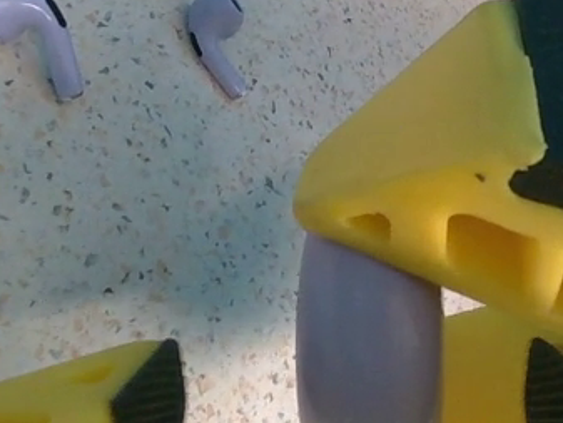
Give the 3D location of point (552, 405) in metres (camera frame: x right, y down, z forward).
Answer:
(0.033, 0.024, 0.080)

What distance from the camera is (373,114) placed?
87 millimetres

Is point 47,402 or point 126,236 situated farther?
point 126,236

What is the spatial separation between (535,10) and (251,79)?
0.141 metres

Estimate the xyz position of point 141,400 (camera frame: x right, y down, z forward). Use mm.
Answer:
(-17, 23, 84)

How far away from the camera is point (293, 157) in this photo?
0.714 ft

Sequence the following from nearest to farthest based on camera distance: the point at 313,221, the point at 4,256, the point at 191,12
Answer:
1. the point at 313,221
2. the point at 4,256
3. the point at 191,12

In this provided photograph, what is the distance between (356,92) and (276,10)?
0.159 feet

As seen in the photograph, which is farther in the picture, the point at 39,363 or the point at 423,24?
the point at 423,24

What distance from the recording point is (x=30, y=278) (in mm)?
143

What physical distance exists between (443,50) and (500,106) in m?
0.019

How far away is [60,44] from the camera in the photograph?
5.87 inches

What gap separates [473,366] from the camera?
12.5 centimetres

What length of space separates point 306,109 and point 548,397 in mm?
163

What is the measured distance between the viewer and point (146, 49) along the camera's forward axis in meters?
0.182

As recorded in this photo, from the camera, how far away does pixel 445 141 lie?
0.071m

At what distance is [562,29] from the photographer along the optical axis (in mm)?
75

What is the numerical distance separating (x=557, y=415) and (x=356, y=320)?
0.087 ft

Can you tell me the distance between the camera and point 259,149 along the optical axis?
0.676ft

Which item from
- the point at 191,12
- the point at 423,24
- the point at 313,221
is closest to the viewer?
the point at 313,221

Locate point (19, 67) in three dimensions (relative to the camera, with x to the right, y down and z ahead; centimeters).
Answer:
(-6.0, -3.3, 15.2)

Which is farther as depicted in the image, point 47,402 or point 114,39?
point 114,39
